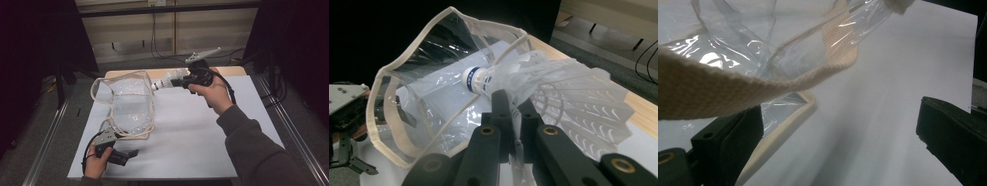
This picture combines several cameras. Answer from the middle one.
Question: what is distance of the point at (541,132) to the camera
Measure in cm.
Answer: 7.0 centimeters.

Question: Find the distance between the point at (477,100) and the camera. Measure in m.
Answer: 0.418 meters.

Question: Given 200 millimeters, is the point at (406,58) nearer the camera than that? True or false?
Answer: False.

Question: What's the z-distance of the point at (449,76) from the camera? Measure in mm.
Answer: 456 millimeters.

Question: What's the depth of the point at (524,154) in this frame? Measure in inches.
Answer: 3.1 inches.

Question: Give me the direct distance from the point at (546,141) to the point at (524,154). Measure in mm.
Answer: 19 millimeters.

